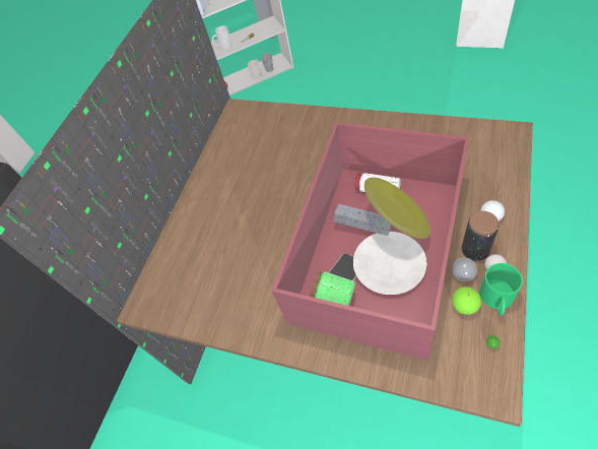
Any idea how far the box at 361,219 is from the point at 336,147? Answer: 0.25 m
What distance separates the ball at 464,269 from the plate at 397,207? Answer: 0.27 m
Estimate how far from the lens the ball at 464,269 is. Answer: 1.30 m
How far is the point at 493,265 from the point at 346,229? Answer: 0.45 m
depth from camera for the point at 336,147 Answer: 1.50 m
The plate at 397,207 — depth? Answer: 1.42 m
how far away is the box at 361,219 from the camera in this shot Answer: 1.43 m
